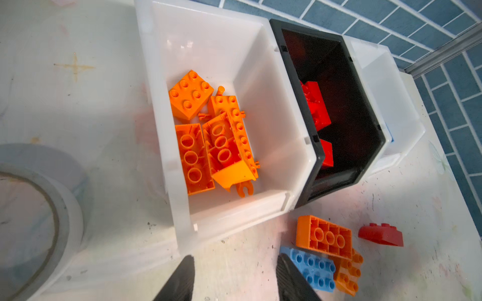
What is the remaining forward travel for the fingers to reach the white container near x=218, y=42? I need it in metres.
Approximately 0.137 m
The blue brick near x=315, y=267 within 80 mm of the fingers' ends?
Nope
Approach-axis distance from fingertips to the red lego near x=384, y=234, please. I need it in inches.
Approximately 4.0 in
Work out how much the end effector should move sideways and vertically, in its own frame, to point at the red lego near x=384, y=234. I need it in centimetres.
Right 20.5 cm, down 10.1 cm
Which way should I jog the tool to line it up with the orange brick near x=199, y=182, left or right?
Left
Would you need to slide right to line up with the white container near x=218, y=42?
Nope
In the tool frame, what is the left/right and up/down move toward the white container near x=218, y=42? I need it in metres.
Left 0.017 m, up 0.111 m
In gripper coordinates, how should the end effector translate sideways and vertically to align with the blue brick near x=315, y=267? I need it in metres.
Right 0.090 m, down 0.096 m
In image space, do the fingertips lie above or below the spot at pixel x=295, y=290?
Above
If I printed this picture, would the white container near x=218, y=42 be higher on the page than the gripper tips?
Yep
